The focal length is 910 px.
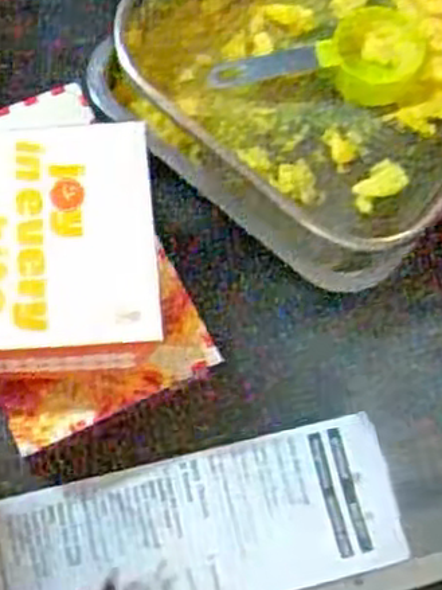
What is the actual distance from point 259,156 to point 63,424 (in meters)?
0.201

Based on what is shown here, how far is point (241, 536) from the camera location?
1.642 ft

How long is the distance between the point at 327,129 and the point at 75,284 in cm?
23.0

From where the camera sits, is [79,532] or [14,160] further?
[79,532]

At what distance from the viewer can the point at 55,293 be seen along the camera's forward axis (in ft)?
1.322

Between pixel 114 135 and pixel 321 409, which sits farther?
pixel 321 409

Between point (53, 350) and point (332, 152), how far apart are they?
9.57 inches

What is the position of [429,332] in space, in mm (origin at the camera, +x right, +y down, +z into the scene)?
(118, 20, 534)

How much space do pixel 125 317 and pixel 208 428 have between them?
0.135 metres

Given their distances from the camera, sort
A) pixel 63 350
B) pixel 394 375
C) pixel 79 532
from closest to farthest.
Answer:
1. pixel 63 350
2. pixel 79 532
3. pixel 394 375

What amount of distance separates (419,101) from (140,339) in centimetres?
26.9

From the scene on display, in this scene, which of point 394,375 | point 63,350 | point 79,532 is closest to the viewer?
point 63,350

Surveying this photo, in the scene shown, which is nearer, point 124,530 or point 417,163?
point 124,530

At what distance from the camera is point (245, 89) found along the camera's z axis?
55.7 cm

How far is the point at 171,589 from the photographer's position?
487 millimetres

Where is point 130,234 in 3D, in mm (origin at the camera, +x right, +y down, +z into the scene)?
(-42, -28, 416)

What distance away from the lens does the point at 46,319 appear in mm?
399

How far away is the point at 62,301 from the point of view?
1.318 feet

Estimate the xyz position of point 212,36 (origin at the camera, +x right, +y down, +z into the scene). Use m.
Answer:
(-0.005, -0.164, 0.562)

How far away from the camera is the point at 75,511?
483 mm

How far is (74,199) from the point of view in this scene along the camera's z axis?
0.417m

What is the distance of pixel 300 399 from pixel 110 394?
12.5 centimetres

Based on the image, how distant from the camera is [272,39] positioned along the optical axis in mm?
571
